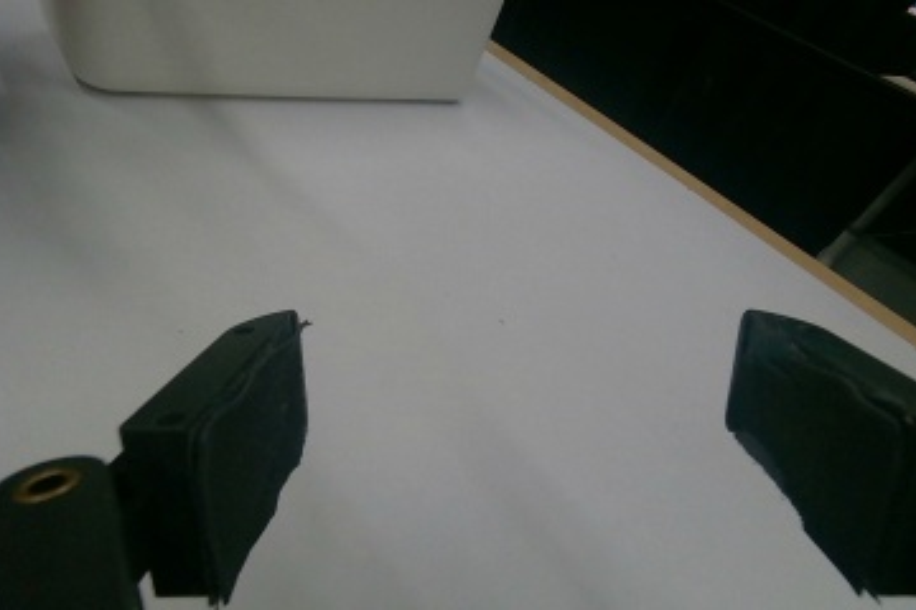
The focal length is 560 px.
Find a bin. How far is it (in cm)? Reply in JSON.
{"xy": [273, 39], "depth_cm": 31.6}
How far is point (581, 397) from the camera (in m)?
0.238
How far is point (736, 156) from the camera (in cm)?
177.0
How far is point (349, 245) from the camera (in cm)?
26.3
